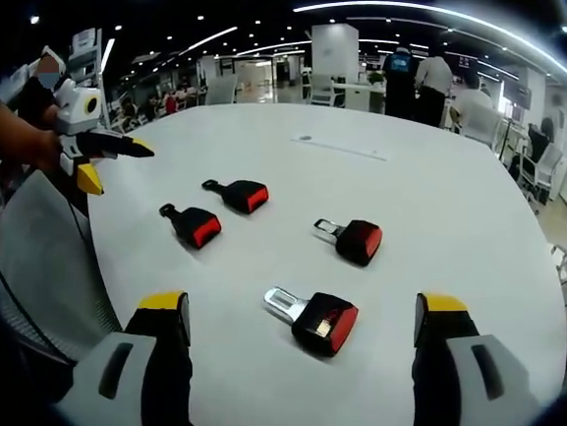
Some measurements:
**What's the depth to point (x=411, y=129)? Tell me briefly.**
In camera coordinates, point (x=411, y=129) has a depth of 76.4 cm.

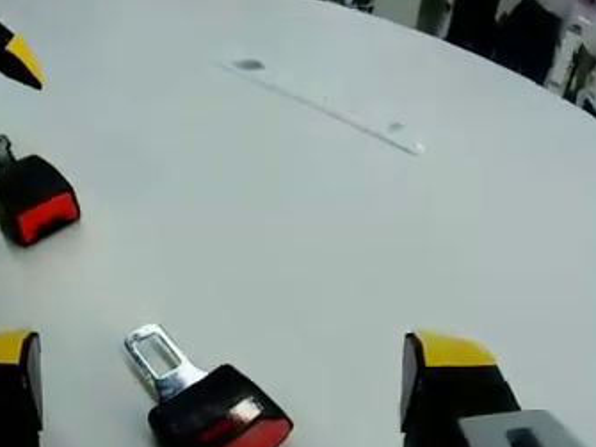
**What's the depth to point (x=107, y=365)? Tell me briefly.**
In camera coordinates, point (x=107, y=365) has a depth of 16.7 cm.

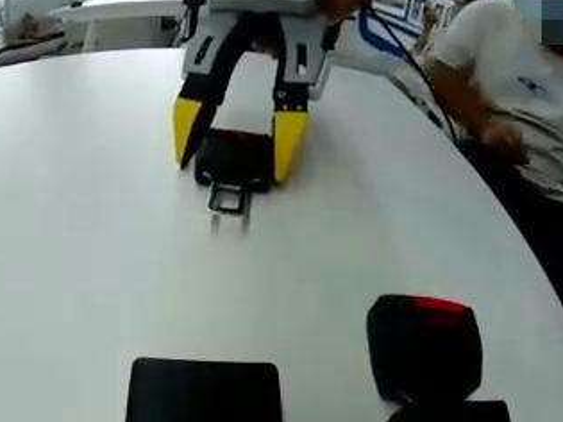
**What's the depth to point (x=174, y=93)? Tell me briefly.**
In camera coordinates, point (x=174, y=93) has a depth of 39.3 cm.

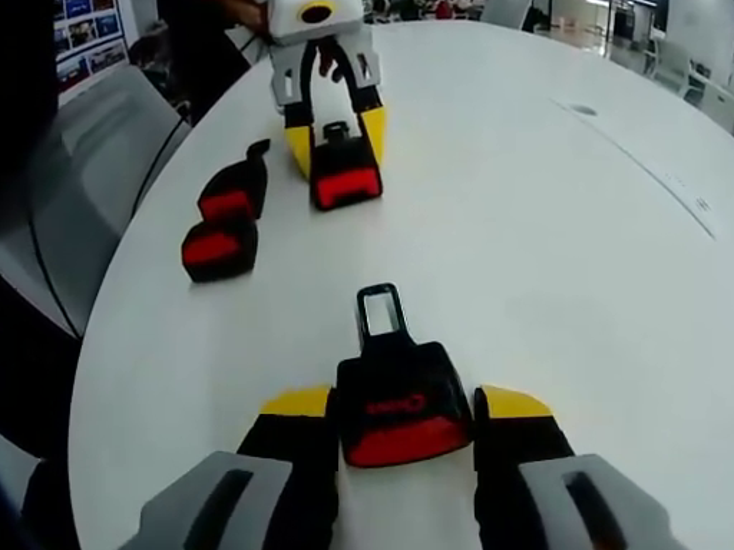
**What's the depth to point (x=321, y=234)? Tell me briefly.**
In camera coordinates, point (x=321, y=234) has a depth of 20.9 cm.

